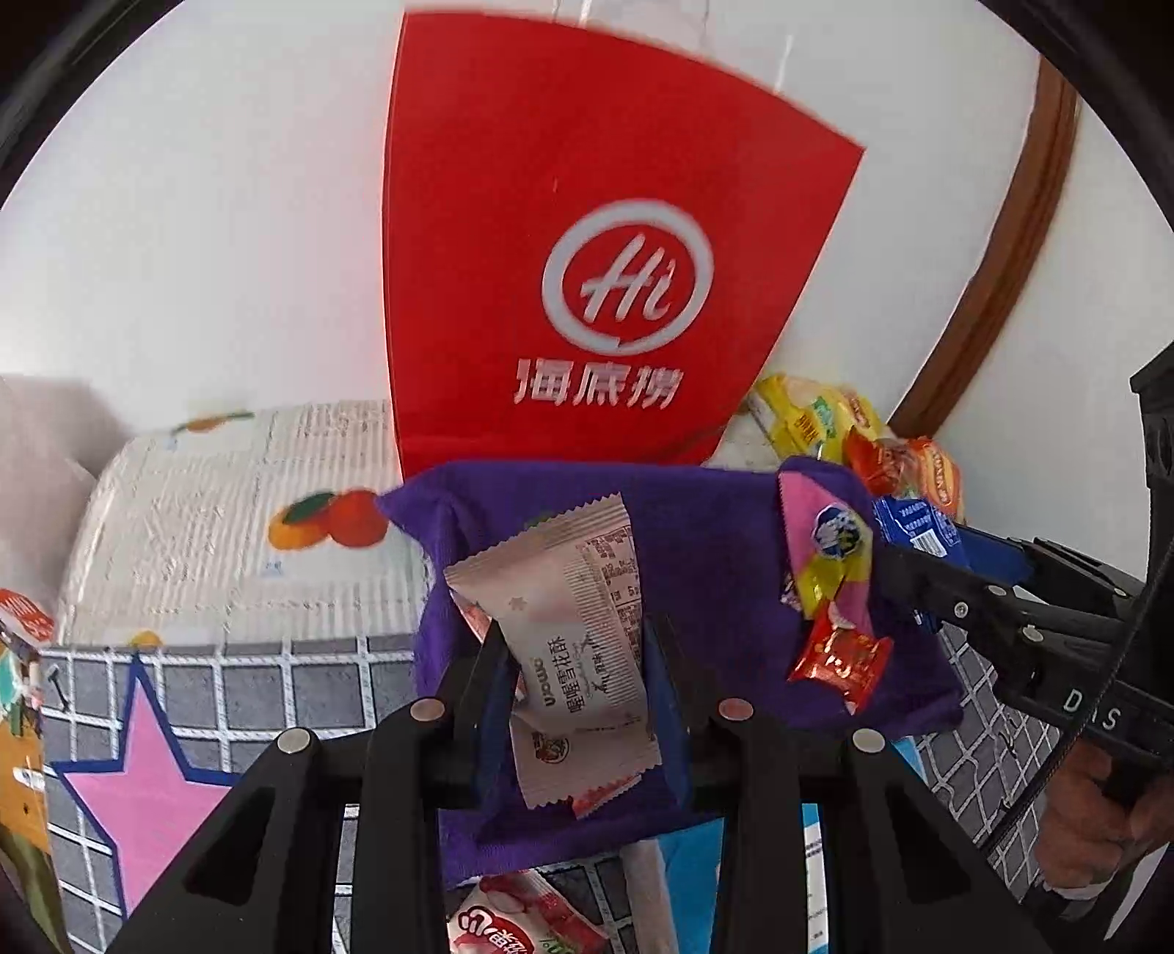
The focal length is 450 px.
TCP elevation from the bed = 10.5 cm.
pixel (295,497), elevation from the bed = 0.0 cm.
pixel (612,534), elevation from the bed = 13.2 cm.
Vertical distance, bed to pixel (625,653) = 12.3 cm.
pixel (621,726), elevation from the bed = 11.0 cm.
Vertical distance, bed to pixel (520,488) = 2.8 cm.
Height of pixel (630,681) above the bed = 11.9 cm.
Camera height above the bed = 22.3 cm.
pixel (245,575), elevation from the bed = 0.0 cm.
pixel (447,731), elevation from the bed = 13.9 cm.
